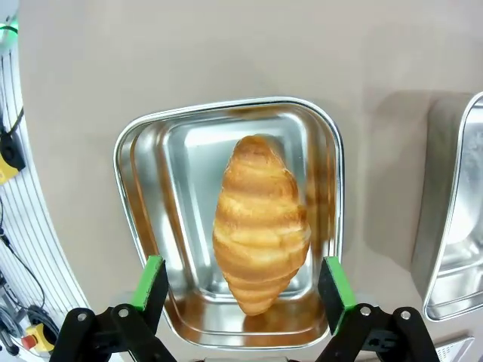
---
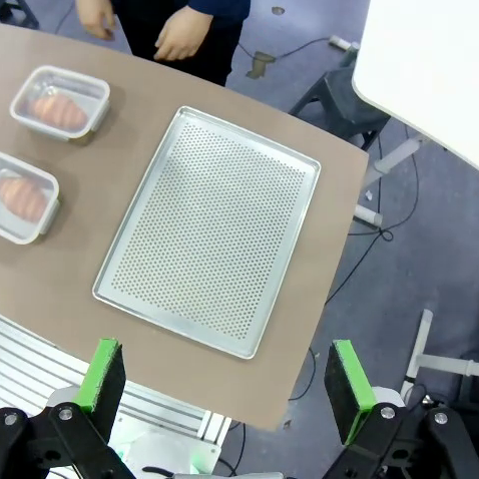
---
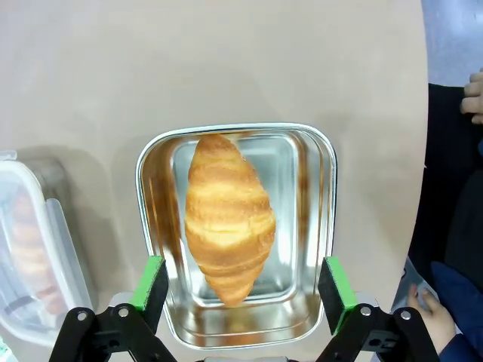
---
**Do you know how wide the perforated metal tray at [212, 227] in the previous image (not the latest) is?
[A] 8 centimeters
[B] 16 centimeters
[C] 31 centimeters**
C

